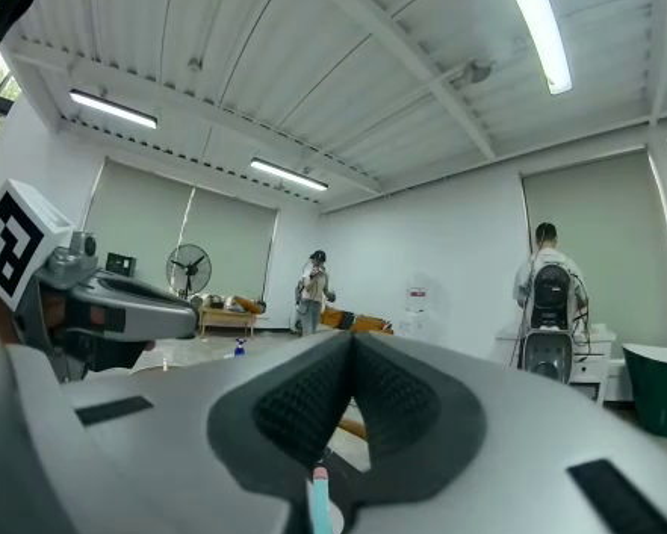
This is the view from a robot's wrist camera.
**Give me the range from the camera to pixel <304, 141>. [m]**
It's roughly 2.590m from the lens.

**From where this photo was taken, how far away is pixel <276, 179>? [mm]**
I'd say 3943mm.

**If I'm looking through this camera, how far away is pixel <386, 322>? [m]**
Somewhere near 3.304m.

